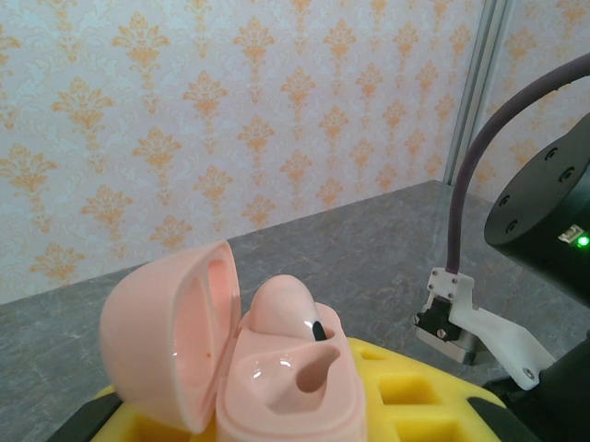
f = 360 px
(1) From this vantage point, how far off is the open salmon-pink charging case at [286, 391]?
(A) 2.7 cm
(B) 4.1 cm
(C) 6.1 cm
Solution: C
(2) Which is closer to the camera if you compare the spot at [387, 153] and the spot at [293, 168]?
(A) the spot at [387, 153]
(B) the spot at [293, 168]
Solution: B
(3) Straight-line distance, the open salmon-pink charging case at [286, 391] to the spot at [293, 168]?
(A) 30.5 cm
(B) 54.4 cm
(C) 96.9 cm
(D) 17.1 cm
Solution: B
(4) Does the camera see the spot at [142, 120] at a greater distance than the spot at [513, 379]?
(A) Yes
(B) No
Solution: A
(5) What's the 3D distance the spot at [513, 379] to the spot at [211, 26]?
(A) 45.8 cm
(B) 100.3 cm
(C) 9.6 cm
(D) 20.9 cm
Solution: A
